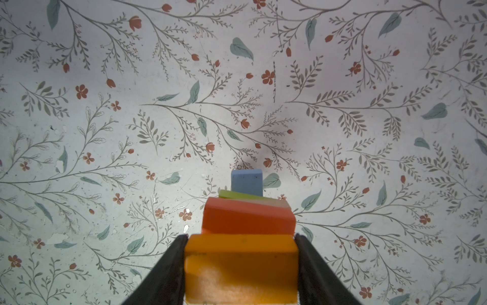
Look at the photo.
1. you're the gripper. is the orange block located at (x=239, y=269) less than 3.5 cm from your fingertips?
yes
